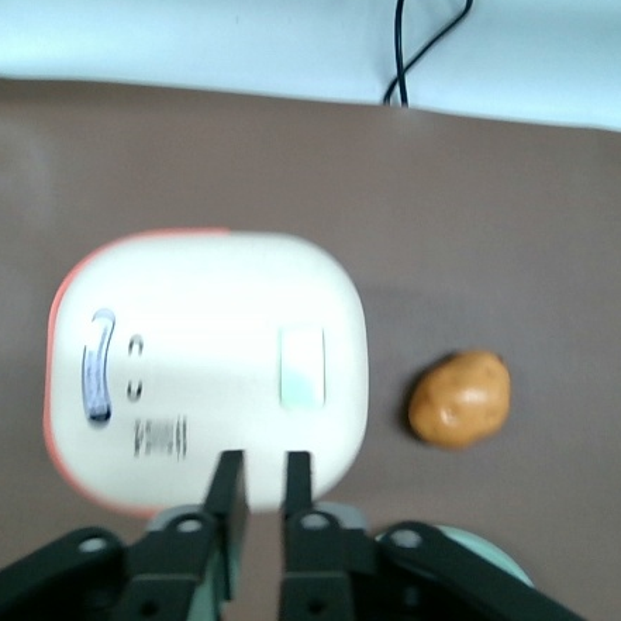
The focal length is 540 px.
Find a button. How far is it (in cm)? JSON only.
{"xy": [302, 369], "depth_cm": 31.0}
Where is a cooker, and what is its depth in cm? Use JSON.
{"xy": [207, 369], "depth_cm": 30.9}
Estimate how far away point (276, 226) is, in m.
0.52
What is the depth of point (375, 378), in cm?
49.3
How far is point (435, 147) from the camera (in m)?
0.52
